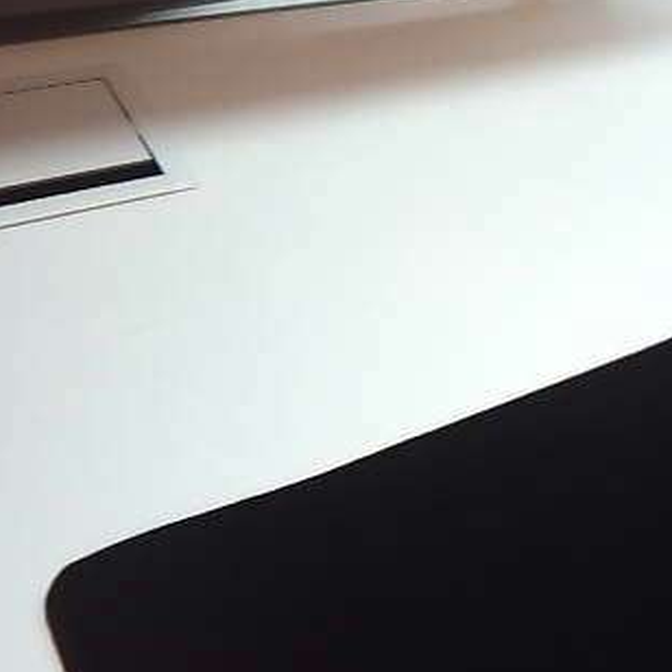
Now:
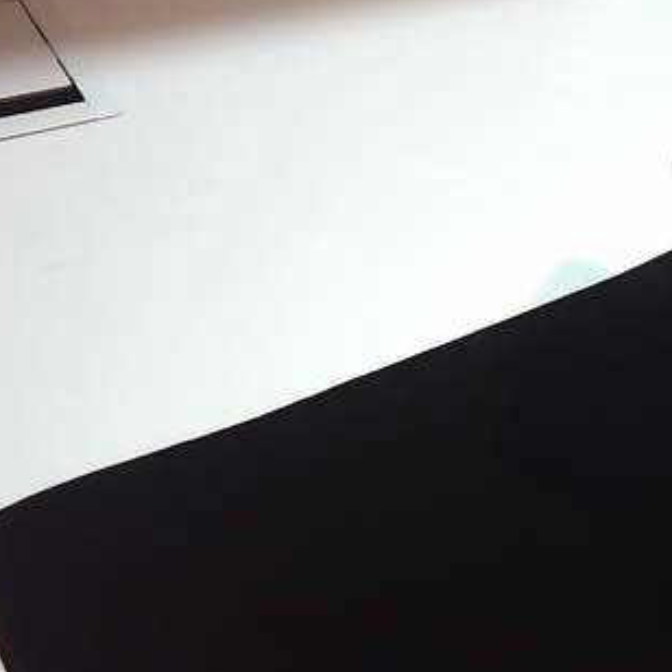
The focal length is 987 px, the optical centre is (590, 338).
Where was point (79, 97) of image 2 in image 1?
[158, 170]
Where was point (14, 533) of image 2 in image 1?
[89, 582]
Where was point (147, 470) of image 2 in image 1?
[214, 521]
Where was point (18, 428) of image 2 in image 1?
[97, 479]
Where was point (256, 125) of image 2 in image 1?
[320, 197]
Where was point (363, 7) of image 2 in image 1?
[421, 87]
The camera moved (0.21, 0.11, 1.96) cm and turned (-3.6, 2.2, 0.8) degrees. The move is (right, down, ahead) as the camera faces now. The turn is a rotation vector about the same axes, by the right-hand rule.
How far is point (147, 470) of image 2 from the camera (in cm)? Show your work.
In image 1: (214, 521)
Lens distortion: small
Corrected for the turn = (214, 521) rotated by (3.6, -2.2, -0.8) degrees = (176, 465)
Parallax in x = 176 - 147 = 29 px
Pixels from centre = 176 - 590 = -414 px
Depth = (focal length * move right - pixels from centre * move ahead) / parallax = (987 * 0.21 - (-414) * 1.96) / 29 = (207.27 - (-811.44)) / 29 = 1018.71 / 29 = 35.1 cm
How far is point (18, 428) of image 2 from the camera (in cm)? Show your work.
In image 1: (97, 479)
Lens distortion: small
Corrected for the turn = (97, 479) rotated by (3.6, -2.2, -0.8) degrees = (54, 426)
Parallax in x = 54 - 18 = 36 px
Pixels from centre = 54 - 590 = -536 px
Depth = (focal length * move right - pixels from centre * move ahead) / parallax = (987 * 0.21 - (-536) * 1.96) / 36 = (207.27 - (-1050.56)) / 36 = 1257.83 / 36 = 34.9 cm
